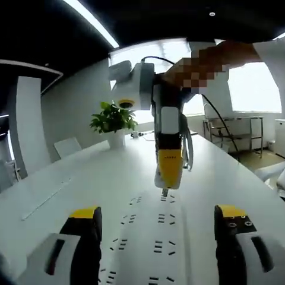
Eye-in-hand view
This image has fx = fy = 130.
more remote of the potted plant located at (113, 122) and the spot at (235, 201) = The potted plant located at (113, 122)
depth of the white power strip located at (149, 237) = 11 cm
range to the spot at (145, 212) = 16 cm
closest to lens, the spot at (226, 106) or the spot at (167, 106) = The spot at (167, 106)
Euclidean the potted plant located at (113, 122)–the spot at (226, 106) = 213 cm
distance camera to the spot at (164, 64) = 210 cm
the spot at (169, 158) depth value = 14 cm
